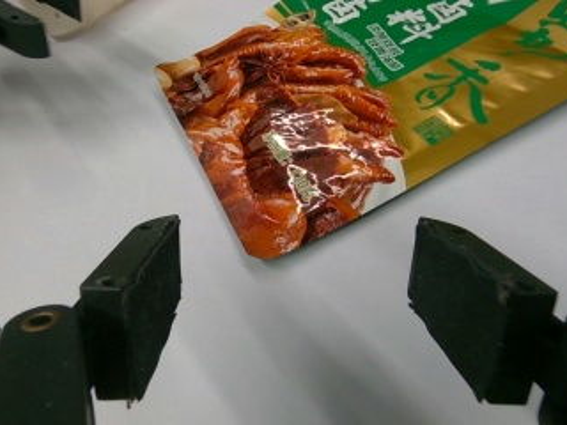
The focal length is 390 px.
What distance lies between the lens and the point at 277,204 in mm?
168

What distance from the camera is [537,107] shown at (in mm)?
175

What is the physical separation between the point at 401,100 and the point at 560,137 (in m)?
0.068

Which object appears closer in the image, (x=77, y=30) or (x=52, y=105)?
(x=52, y=105)

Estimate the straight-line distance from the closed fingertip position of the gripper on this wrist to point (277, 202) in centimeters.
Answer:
5.7

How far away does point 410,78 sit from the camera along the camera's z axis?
0.198 metres

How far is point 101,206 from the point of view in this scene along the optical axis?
0.652ft

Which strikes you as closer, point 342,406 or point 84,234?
point 342,406

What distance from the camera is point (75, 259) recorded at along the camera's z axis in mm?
182

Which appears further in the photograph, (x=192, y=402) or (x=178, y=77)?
(x=178, y=77)

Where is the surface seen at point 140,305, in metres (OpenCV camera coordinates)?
(-0.027, 0.017, 0.070)

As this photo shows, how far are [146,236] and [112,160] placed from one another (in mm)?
152

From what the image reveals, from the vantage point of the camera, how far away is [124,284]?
66 millimetres

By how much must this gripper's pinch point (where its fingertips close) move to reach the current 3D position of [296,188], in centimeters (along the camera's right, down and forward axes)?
(0.4, -1.7, 5.7)

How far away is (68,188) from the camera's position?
0.211 m

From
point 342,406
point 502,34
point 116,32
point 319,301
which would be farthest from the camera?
point 116,32

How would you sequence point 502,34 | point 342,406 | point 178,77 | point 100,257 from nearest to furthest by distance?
point 342,406 < point 100,257 < point 502,34 < point 178,77

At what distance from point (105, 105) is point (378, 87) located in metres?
0.175

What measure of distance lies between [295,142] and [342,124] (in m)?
0.024

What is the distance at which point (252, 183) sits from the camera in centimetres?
17.8

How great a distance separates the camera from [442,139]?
0.579 feet

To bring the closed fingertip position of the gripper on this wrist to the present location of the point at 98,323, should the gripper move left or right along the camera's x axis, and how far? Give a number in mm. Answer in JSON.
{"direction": "left", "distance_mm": 33}

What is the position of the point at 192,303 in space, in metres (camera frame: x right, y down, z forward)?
(-0.038, 0.038, 0.158)

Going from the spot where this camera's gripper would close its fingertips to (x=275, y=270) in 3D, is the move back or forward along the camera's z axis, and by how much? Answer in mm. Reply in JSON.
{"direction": "forward", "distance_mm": 47}

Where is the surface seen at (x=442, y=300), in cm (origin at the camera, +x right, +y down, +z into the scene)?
(3.5, 1.9, 8.7)

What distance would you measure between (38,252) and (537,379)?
0.684 feet

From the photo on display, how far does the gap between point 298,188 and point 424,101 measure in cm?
7.7
